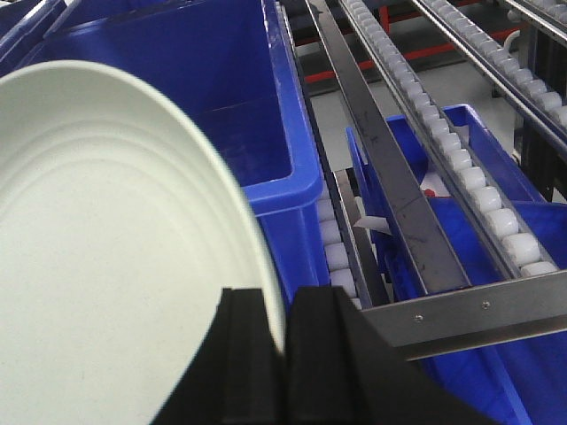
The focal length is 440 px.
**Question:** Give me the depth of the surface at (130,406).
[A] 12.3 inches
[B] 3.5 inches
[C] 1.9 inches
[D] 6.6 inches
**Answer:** D

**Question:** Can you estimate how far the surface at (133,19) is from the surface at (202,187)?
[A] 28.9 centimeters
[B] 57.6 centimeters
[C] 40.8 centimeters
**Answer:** B

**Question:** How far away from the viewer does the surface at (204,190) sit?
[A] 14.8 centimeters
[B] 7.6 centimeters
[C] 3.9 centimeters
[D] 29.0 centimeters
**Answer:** A

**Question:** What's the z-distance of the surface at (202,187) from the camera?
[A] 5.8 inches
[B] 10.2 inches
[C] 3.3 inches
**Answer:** A

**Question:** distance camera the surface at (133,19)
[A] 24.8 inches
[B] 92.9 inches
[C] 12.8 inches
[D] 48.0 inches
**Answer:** A

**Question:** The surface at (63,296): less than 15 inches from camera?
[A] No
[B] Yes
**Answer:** B

